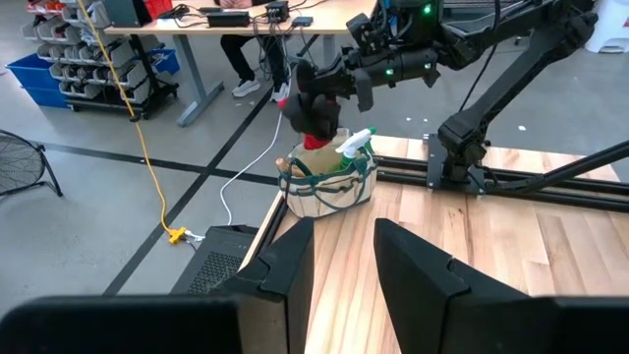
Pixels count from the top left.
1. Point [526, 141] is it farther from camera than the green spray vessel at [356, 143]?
yes
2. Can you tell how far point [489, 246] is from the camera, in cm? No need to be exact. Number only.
62
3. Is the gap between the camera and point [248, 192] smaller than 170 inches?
yes
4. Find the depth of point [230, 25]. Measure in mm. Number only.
2023
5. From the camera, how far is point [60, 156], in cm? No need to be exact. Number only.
246
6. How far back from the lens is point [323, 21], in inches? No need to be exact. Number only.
77
